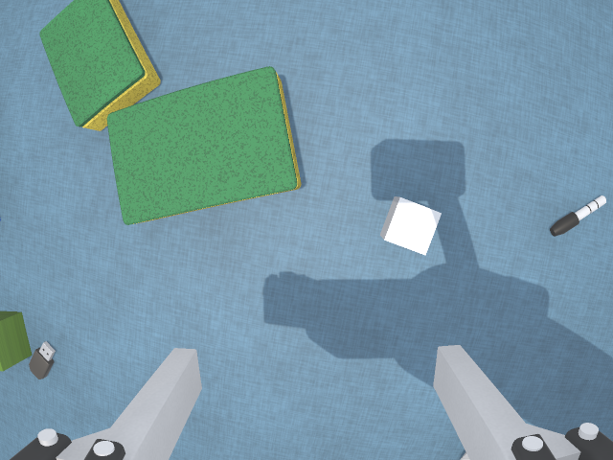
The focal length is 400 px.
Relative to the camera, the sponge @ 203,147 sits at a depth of twenty-two centimetres.
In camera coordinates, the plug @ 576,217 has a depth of twenty-two centimetres.
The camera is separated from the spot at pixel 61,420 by twenty-nine centimetres.
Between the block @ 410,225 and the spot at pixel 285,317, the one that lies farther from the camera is the spot at pixel 285,317.
